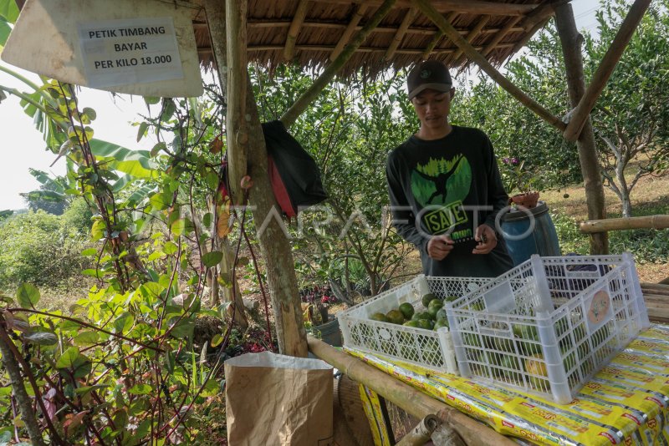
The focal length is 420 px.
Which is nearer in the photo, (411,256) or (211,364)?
(211,364)

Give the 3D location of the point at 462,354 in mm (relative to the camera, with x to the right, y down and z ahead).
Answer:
(378, 388, 1224)

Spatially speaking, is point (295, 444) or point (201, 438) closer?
point (295, 444)

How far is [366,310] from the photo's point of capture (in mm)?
1694

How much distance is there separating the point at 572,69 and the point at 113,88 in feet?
11.3

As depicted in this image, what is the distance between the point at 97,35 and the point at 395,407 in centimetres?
167

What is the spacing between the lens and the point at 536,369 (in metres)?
1.05

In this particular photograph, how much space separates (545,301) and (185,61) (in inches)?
58.8

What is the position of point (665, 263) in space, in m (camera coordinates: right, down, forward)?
(4.87, 0.60, 6.11)

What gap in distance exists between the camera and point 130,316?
1.54 metres

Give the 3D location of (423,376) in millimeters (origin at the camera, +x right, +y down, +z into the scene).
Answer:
(275, 473, 1280)

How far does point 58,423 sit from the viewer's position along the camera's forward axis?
48.6 inches

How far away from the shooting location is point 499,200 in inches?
91.9

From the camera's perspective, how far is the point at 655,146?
295 inches

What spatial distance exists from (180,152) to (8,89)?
1.25m

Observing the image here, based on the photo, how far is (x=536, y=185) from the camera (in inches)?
355

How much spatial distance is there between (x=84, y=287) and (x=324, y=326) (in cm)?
900

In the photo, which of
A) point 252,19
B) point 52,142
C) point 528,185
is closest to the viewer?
point 252,19

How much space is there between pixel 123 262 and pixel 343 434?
128cm

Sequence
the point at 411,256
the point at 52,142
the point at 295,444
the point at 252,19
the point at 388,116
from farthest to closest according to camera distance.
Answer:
the point at 411,256 > the point at 388,116 > the point at 52,142 > the point at 252,19 > the point at 295,444

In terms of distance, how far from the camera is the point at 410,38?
301 centimetres

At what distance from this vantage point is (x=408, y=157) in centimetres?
231

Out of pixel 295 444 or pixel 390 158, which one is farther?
pixel 390 158
